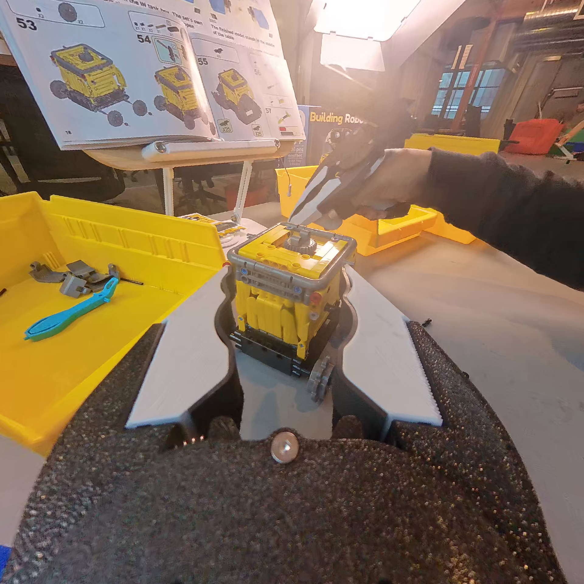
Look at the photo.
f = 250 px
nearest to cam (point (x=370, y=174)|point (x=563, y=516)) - point (x=563, y=516)
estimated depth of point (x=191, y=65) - 30.3 cm
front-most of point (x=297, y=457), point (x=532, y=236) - point (x=297, y=457)
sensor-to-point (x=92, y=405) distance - 6.4 cm
